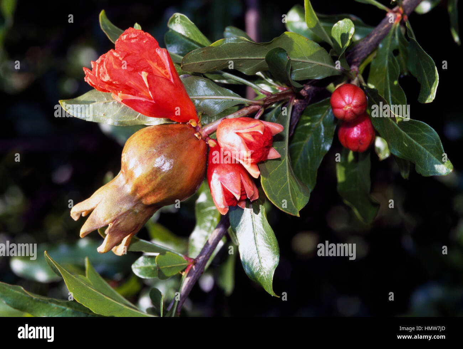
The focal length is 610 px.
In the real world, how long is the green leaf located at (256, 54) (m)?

about 0.062 meters

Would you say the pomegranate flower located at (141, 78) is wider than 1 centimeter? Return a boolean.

true

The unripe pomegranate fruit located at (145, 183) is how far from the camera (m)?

about 0.229 meters

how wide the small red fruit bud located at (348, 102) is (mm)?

about 16 millimeters

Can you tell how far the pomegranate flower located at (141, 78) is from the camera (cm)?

about 23.2 centimeters

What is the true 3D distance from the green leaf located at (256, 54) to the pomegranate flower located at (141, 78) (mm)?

about 52 millimeters

